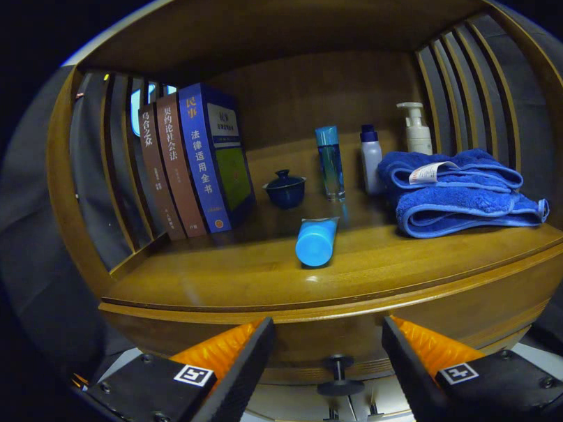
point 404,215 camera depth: 18.0 cm.
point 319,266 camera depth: 18.3 cm.
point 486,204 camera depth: 14.1 cm.
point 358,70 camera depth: 38.2 cm.
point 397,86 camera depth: 37.7 cm.
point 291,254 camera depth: 21.6 cm.
